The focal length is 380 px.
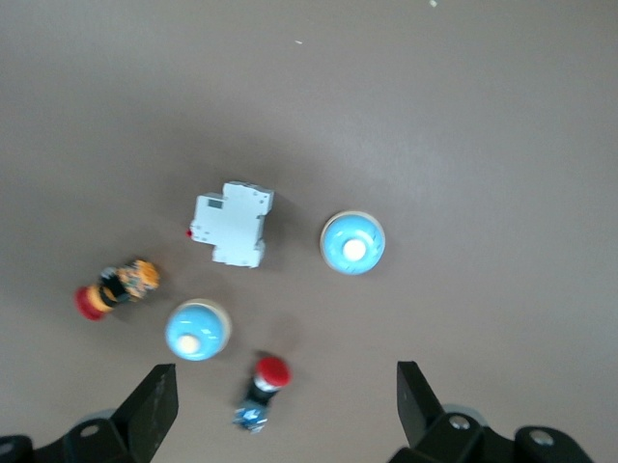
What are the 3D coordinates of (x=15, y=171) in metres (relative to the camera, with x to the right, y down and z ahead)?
(-0.305, -0.064, 0.383)

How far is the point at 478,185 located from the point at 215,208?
0.26 metres

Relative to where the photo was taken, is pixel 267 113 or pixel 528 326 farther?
pixel 528 326

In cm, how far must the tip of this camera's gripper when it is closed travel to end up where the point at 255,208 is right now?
20.6

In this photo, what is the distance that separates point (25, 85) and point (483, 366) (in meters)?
0.56

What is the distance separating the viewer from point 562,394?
1.354 ft

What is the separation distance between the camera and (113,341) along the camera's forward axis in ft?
1.38

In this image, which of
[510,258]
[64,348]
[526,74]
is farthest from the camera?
[64,348]

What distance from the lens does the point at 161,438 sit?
0.13 metres

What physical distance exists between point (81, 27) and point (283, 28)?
193mm

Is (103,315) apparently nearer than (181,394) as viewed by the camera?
Yes

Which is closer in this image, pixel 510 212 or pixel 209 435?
pixel 510 212

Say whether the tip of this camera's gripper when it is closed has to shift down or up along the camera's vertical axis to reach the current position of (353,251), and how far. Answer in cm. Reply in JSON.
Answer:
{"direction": "up", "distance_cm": 4.3}

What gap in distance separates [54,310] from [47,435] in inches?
6.48

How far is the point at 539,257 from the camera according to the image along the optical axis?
0.38 m

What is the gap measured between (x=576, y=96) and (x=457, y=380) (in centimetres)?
31.4

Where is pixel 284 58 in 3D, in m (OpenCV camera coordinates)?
(-0.025, -0.166, 0.353)

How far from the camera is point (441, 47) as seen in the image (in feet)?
1.14

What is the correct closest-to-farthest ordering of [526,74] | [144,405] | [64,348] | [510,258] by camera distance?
[144,405]
[526,74]
[510,258]
[64,348]

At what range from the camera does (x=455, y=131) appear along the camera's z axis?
361 mm

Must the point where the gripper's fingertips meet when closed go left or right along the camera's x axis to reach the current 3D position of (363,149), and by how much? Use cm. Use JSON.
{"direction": "right", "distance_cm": 6.2}

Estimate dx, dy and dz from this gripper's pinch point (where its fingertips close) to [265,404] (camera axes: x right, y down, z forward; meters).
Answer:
(-0.038, 0.122, 0.229)

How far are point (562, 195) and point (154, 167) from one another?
1.350 ft

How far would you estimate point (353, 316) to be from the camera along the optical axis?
15.88 inches

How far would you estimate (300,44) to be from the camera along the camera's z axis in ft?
1.15

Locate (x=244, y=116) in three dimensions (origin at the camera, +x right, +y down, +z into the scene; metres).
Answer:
(-0.065, -0.114, 0.365)

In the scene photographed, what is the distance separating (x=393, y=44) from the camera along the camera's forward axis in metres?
0.35
